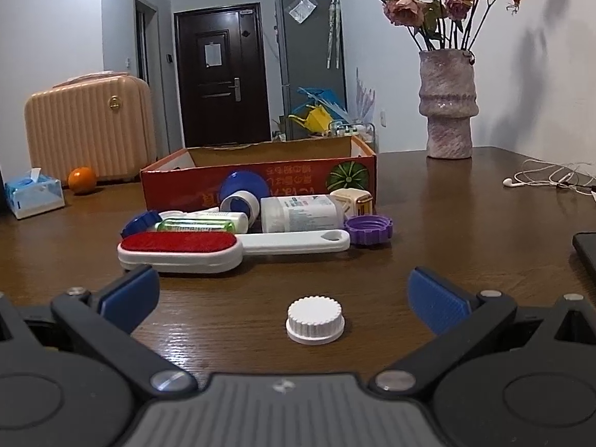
The depth of the purple cap @ column 370, row 228 relative to the white ribbed cap @ column 316, row 319, from the camera's perspective: farther.
The vertical direction in the picture that takes the red cardboard box @ column 290, row 180 to the white ribbed cap @ column 316, row 319 is down.
the depth move for the red cardboard box @ column 290, row 180 to reach the white ribbed cap @ column 316, row 319, relative to the camera, is closer
Vertical direction of the white ribbed cap @ column 316, row 319 from the purple cap @ column 370, row 228 in the frame: down
